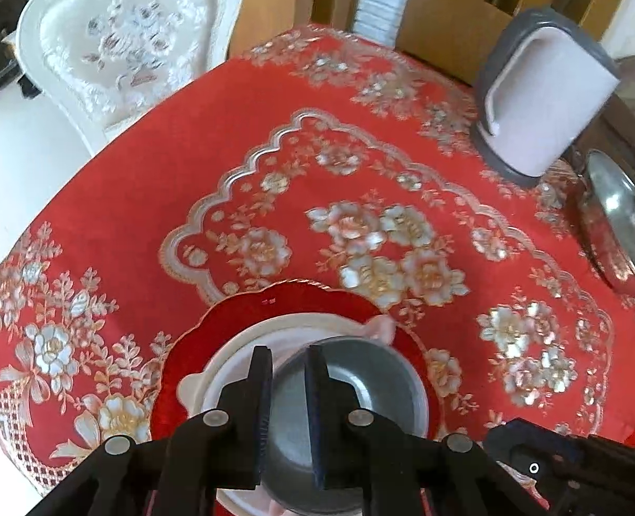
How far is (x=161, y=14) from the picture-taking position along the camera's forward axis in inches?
18.88

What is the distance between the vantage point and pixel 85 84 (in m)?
0.49

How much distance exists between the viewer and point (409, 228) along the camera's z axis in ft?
1.09

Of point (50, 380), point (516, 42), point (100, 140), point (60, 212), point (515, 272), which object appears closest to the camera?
point (50, 380)

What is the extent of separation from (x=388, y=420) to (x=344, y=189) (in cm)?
29.1

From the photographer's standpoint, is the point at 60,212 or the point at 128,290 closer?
the point at 128,290

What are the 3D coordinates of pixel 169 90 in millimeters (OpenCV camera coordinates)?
(-344, -408, 644)

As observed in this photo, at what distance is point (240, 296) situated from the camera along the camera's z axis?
0.23m

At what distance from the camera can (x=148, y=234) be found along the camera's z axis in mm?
286

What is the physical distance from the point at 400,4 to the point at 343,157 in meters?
0.80

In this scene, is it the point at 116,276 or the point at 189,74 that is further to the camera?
the point at 189,74

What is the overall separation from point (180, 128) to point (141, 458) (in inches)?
15.19

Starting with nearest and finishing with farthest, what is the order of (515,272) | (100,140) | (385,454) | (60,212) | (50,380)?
(385,454), (50,380), (60,212), (515,272), (100,140)

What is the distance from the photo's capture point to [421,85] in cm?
48.2

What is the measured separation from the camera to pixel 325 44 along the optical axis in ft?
1.65

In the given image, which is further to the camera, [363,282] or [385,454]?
[363,282]

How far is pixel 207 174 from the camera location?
1.073 ft

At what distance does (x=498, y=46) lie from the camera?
0.26m

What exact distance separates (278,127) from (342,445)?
371 millimetres

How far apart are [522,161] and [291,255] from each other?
357 mm

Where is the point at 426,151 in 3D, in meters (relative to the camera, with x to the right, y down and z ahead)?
(0.146, -0.141, 0.397)

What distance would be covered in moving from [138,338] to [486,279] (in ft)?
1.16

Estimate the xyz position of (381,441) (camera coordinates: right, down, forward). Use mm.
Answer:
(17, 44, 69)
